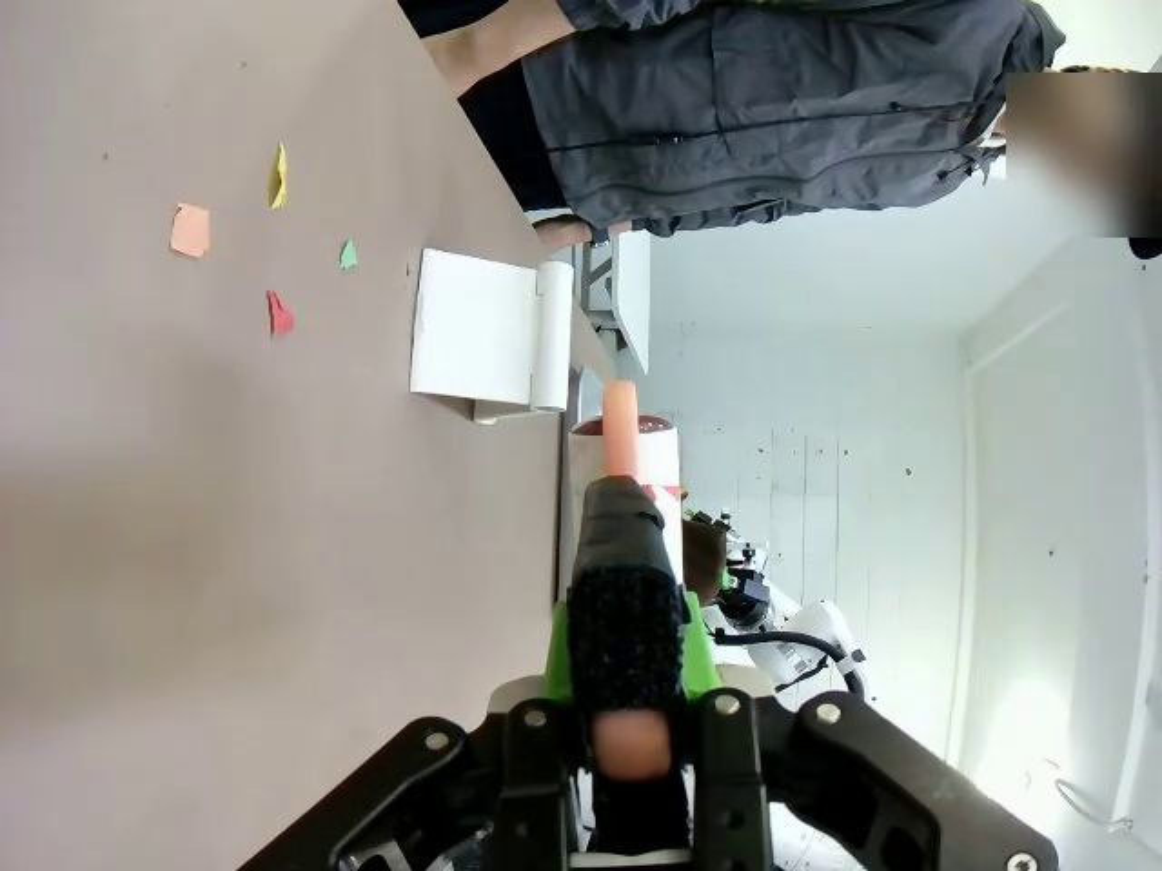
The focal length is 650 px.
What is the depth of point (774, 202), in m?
0.764
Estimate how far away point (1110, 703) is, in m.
1.918
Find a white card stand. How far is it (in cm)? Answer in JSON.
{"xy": [494, 322], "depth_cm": 45.2}
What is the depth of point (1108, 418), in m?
2.184
